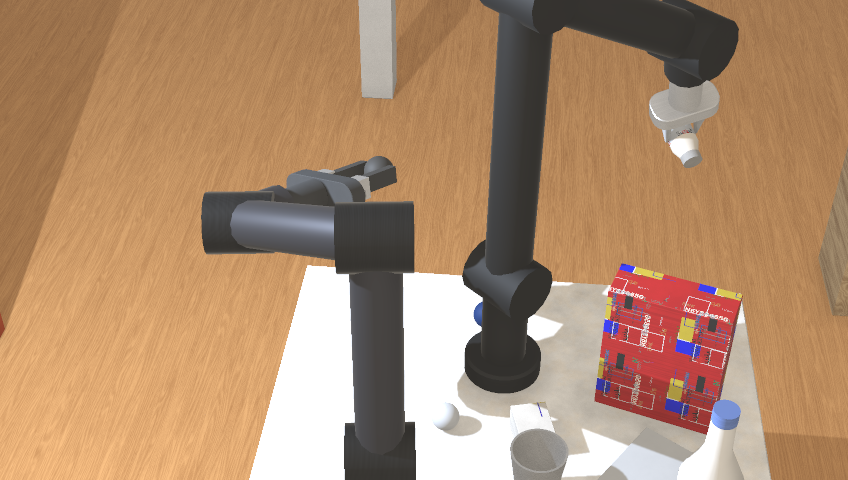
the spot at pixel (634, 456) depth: 1.65 m
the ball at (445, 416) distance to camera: 1.70 m
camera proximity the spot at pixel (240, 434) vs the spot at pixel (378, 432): the spot at pixel (378, 432)
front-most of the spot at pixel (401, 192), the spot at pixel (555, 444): the spot at pixel (555, 444)
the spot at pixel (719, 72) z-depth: 1.64 m
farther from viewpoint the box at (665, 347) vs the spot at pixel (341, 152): the spot at pixel (341, 152)
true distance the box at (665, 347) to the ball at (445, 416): 0.32 m
